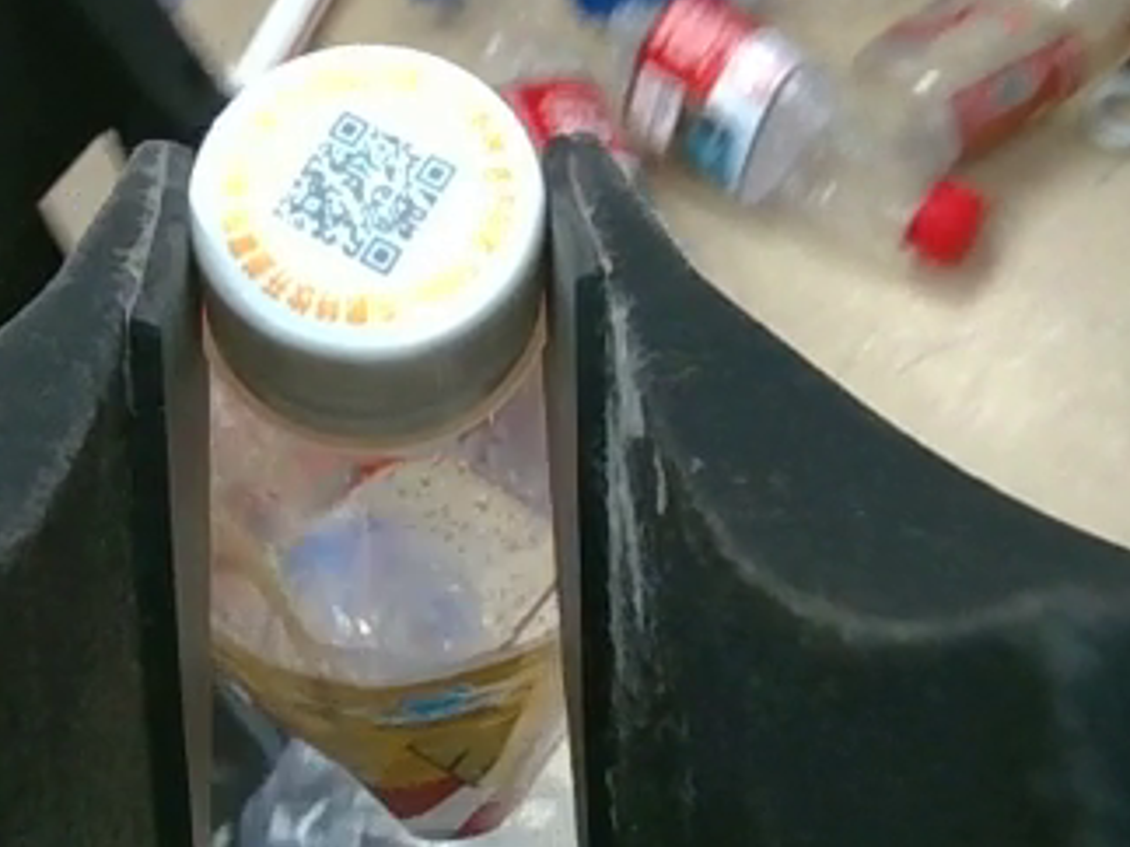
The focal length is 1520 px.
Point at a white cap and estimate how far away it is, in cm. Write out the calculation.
Position in the image: (369, 194)
Edges: (367, 47), (367, 439)
Apparent size = 439 - 47 = 392 px
Actual size ≈ 3.5 cm
Depth = focal length · actual size / apparent size = 1520 · 3.5 / 392 = 13.6 cm
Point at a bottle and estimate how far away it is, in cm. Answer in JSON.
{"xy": [1005, 43], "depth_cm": 59.2}
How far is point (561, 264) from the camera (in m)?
0.123
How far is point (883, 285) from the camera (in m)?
0.600
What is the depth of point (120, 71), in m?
0.295
